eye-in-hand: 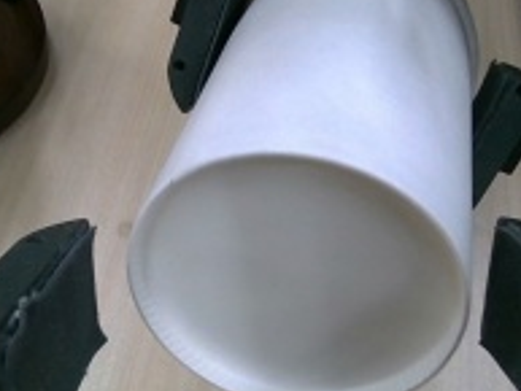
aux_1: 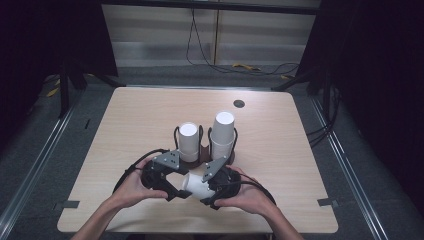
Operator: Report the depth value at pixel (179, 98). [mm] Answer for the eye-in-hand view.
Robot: 147 mm.
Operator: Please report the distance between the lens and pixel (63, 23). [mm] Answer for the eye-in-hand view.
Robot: 240 mm.
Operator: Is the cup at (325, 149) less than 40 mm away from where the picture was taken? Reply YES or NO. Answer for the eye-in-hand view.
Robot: NO.
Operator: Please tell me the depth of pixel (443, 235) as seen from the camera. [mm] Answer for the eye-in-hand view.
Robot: 85 mm.
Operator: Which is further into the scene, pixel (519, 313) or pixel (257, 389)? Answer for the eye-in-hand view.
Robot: Pixel (257, 389).
